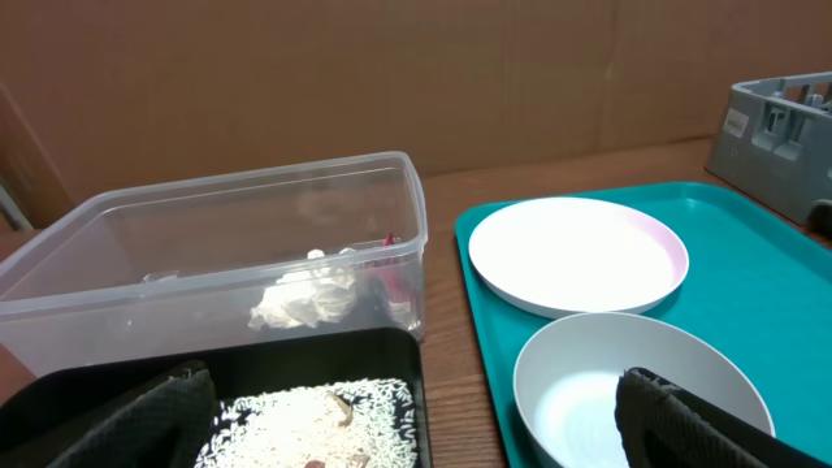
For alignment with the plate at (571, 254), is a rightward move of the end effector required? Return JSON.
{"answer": true}

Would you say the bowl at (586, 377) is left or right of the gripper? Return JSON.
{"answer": "right"}

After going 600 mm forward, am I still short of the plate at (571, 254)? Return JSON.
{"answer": false}

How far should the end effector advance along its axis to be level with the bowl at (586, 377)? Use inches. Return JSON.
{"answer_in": 5.3}

